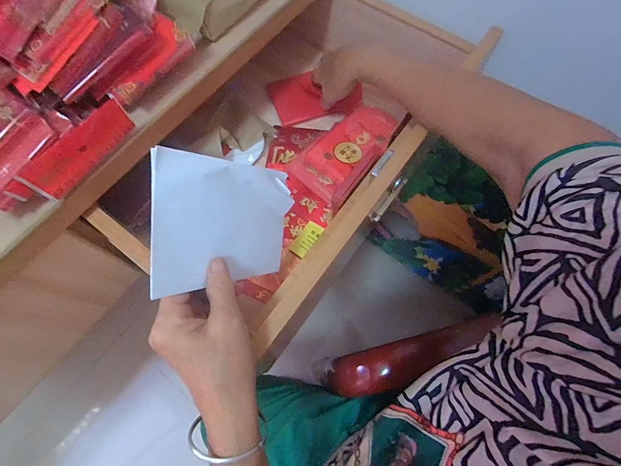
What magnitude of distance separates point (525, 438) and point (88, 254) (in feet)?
1.39

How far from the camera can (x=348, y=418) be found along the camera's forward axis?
0.45 meters

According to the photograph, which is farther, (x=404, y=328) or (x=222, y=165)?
(x=404, y=328)

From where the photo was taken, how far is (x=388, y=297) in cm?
120.4

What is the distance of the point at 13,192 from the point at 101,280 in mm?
160

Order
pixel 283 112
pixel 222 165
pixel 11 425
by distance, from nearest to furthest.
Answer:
pixel 222 165, pixel 283 112, pixel 11 425

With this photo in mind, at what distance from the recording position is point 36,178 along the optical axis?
268 mm

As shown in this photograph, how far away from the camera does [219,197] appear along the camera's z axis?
0.872ft

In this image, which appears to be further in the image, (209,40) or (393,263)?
(393,263)

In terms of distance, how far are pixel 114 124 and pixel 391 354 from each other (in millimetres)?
451

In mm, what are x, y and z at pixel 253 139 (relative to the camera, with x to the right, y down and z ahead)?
(-85, -140, 486)

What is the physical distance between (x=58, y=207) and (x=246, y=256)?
0.589 feet

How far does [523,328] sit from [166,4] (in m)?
0.45

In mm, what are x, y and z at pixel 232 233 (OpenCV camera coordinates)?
(-69, 0, 286)

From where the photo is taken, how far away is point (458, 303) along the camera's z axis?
3.563ft

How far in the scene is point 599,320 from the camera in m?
0.19

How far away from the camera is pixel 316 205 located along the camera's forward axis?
456 mm

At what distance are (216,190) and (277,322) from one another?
12.5 centimetres

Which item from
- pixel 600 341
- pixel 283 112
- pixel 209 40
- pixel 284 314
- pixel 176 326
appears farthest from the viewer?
pixel 283 112

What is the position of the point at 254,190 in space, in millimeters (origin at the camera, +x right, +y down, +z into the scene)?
(-52, -39, 297)

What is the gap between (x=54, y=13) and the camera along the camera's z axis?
0.26m

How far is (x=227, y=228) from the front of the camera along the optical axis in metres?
0.28
